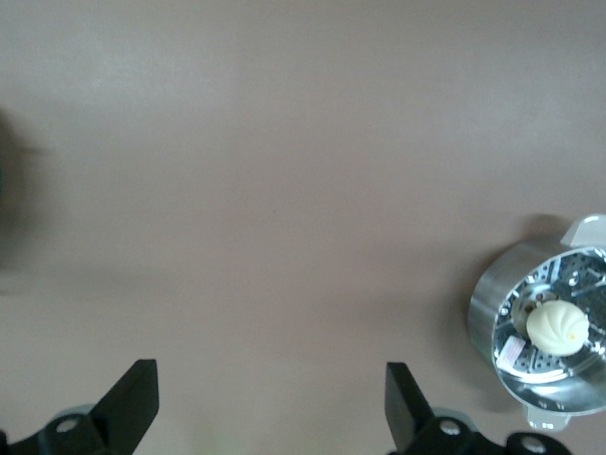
<question>I'd like to know the distance between point column 306, row 14 and point column 457, row 373. Measure in cm. Number only.</question>
<answer>56.1</answer>
<question>I'd like to know the distance between point column 242, row 225 and point column 18, row 386. Measure in cm. Number only.</question>
<answer>44.2</answer>
<question>I'd like to know the distance between point column 59, row 119 and point column 367, row 191. Measure in cm. Number only.</question>
<answer>42.6</answer>
<question>What's the z-distance of point column 306, row 14 from the camera? Measure in cm. Number only.</question>
<answer>48.9</answer>
